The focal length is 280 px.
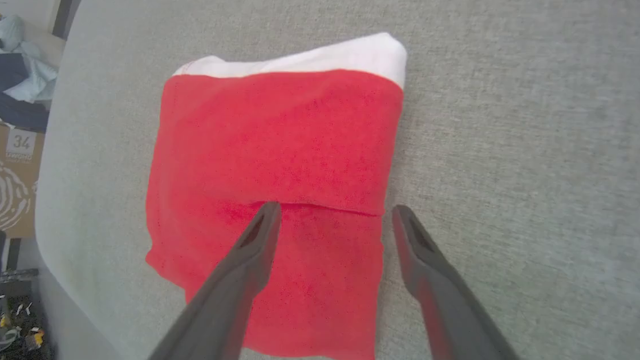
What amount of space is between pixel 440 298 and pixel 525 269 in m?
0.073

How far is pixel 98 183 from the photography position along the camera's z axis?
0.295 meters

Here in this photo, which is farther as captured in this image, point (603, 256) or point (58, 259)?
point (58, 259)

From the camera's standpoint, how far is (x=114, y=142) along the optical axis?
0.282m

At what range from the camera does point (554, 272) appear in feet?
0.360

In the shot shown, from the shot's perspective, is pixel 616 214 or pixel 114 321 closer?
pixel 616 214

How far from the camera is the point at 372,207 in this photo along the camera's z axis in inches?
4.83

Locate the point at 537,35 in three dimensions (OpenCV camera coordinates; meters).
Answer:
(0.098, -0.065, 0.123)

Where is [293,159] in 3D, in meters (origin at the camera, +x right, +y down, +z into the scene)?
(-0.012, -0.009, 0.130)

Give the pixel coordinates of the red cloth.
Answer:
(279, 146)

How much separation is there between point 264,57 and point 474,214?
164mm

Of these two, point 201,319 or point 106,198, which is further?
point 106,198

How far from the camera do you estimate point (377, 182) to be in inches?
4.78

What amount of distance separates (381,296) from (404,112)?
95mm

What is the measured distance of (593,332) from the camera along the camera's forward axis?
0.332ft

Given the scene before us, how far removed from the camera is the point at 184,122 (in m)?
0.164

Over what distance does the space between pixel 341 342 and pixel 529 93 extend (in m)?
0.142

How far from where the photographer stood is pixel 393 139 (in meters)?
0.124
